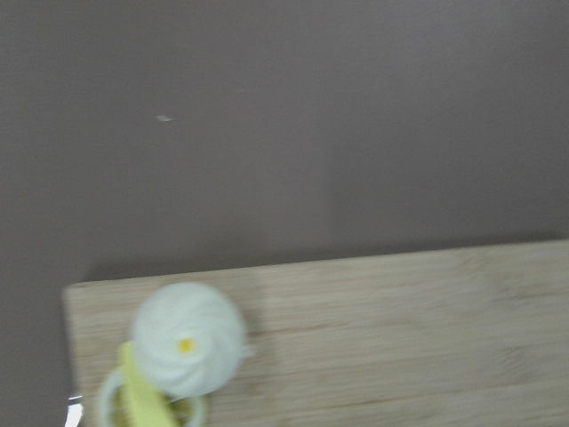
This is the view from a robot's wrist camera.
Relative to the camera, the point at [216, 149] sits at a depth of 27.6 centimeters.
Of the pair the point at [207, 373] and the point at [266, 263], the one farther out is the point at [266, 263].
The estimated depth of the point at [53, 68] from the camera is 27.6 centimeters.
